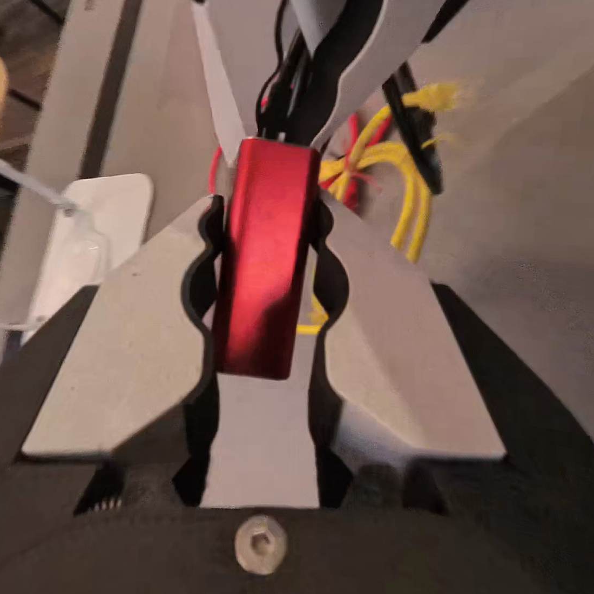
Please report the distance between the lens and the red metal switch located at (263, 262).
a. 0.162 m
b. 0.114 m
b
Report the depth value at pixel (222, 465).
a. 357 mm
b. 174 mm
a
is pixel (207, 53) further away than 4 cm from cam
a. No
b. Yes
b
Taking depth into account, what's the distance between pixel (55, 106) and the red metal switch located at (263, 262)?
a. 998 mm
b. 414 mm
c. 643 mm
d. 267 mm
c
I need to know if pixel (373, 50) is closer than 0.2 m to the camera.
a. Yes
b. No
a
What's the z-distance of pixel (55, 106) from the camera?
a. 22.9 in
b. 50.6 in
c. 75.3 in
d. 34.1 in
a
